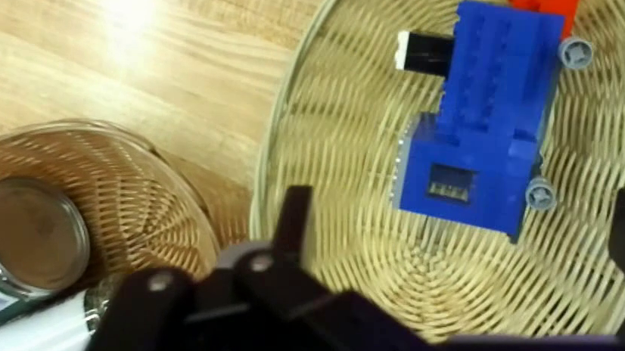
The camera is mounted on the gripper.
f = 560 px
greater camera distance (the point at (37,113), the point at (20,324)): The point at (37,113).
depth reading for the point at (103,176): 332 millimeters.
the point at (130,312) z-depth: 101 millimeters.
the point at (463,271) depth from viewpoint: 280 millimeters.
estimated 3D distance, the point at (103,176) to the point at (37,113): 57 millimeters.
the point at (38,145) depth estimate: 297 millimeters.
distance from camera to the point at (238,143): 312 millimeters.
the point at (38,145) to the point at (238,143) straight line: 100 millimeters.
